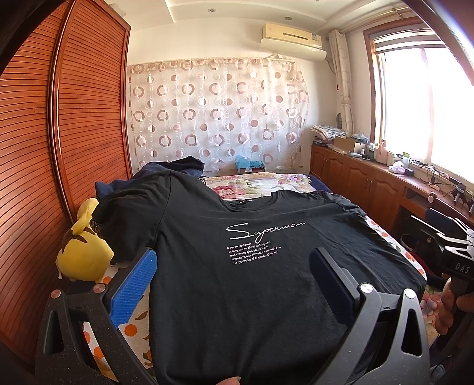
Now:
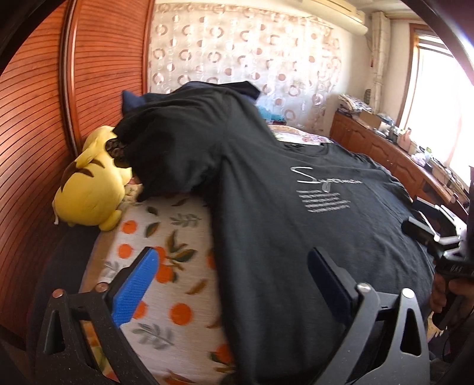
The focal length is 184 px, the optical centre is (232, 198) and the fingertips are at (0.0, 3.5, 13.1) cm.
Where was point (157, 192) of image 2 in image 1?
[120, 258]
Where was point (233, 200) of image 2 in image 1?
[164, 263]
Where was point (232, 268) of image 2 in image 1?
[158, 305]
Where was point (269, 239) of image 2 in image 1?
[192, 287]
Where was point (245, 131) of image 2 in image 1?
[185, 205]
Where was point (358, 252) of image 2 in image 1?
[276, 292]
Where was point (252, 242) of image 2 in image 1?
[177, 289]
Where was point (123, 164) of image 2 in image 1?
[103, 237]
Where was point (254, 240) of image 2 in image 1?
[178, 288]
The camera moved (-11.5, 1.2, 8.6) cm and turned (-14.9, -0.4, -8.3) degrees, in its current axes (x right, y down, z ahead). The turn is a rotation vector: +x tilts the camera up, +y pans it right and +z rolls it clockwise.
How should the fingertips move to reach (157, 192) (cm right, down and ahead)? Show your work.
In image 1: (120, 258)
Lens distortion: too large to triangulate
Depth by eye ≈ 20.2 cm
Right of the camera ≈ -8.8 cm
Down from the camera ≈ -0.7 cm
From the fingertips = (right, down, depth) - fingertips = (-8.8, -0.7, 20.2) - (0.0, 3.5, 13.1) = (-8.8, -4.2, 7.1) cm
Is that point where the fingertips would close? no
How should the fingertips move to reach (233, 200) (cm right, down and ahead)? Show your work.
In image 1: (164, 263)
Lens distortion: too large to triangulate
Depth by eye ≈ 20.0 cm
Right of the camera = (x - centre x) × depth / focal length = (233 - 232) × 20.0 / 184 = 0.1 cm
Down from the camera = (y - centre y) × depth / focal length = (200 - 198) × 20.0 / 184 = 0.2 cm
From the fingertips = (right, down, depth) - fingertips = (0.1, 0.2, 20.0) - (0.0, 3.5, 13.1) = (0.1, -3.3, 6.9) cm
Is that point where the fingertips would close? no
